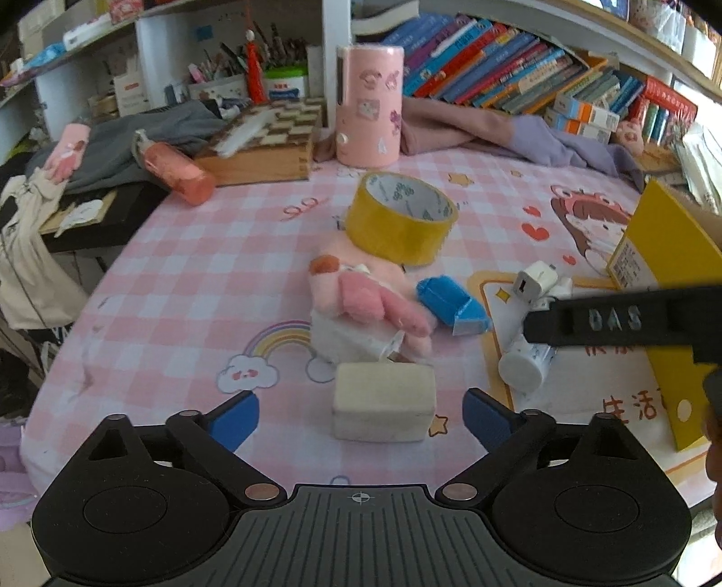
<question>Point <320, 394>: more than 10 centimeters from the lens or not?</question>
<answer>yes</answer>
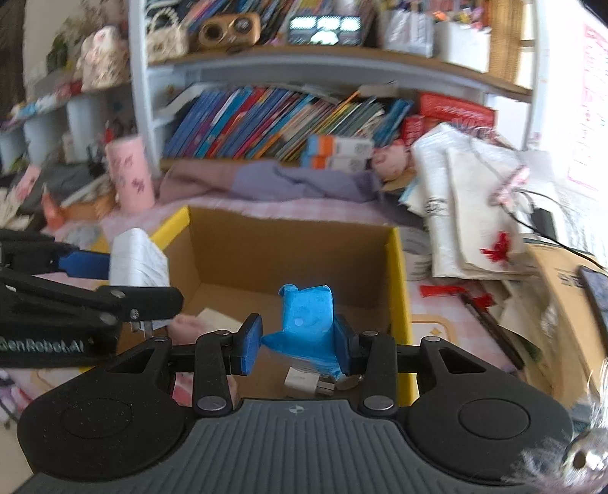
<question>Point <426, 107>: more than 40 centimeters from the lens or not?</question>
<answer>yes</answer>
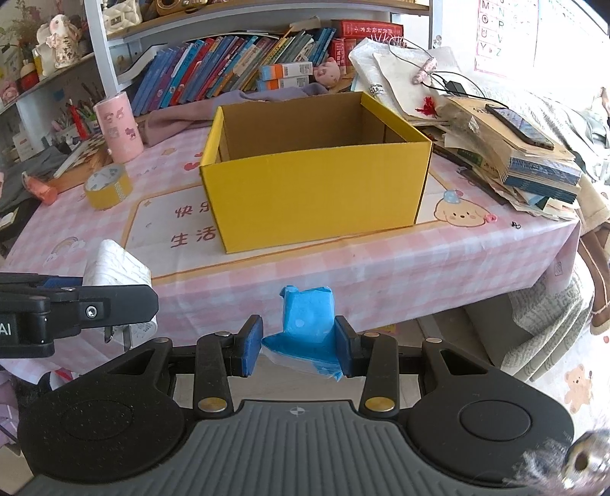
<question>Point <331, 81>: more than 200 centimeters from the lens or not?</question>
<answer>no</answer>
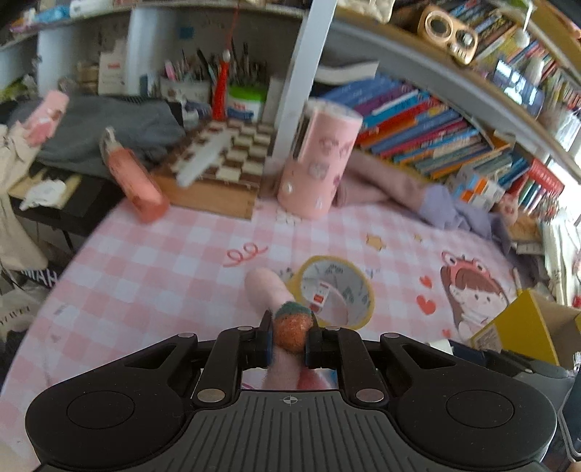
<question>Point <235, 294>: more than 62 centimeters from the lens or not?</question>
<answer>no</answer>
